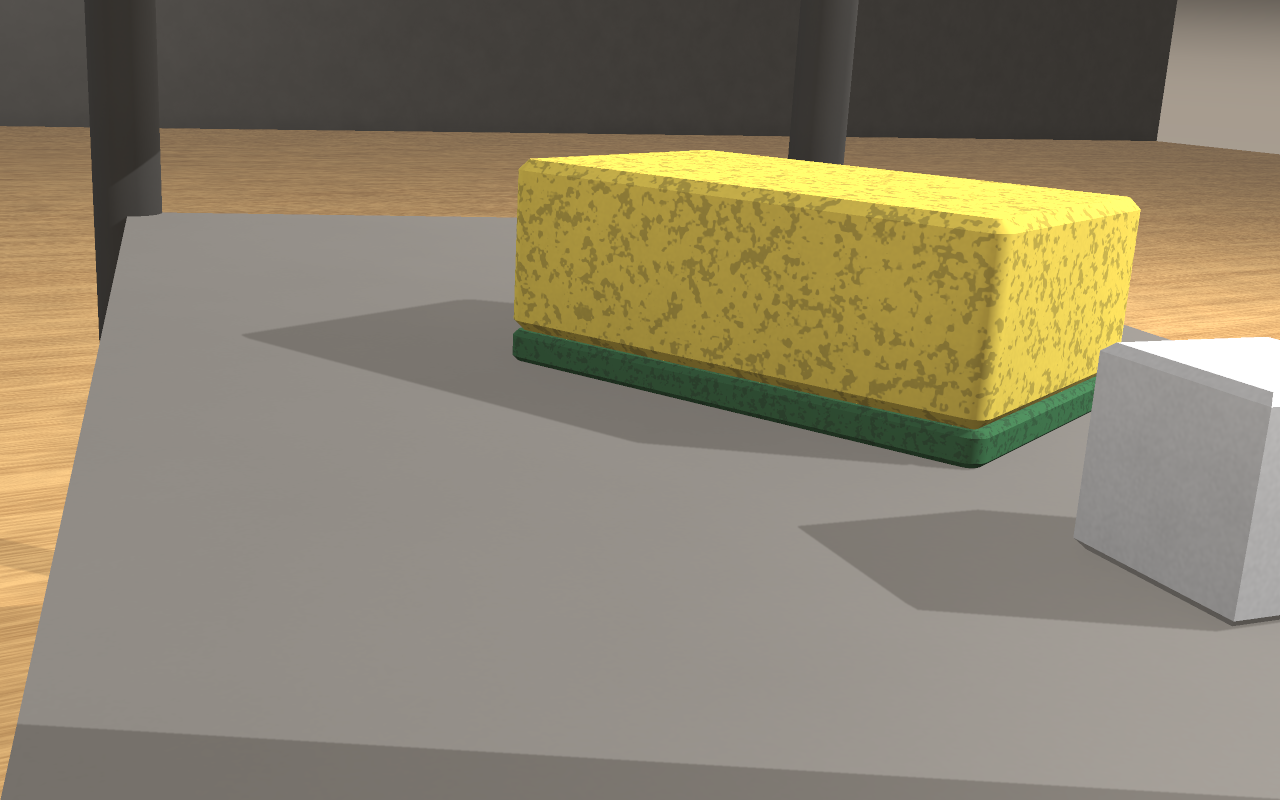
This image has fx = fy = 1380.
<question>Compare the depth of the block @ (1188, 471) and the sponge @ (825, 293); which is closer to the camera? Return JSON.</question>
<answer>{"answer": "block"}</answer>
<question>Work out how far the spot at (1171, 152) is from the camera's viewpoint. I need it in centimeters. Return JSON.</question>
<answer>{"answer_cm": 456.9}</answer>
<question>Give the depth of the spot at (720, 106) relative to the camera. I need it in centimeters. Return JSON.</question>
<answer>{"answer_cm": 411.0}</answer>
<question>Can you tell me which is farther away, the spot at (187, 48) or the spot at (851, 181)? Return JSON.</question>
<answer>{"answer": "spot at (187, 48)"}</answer>
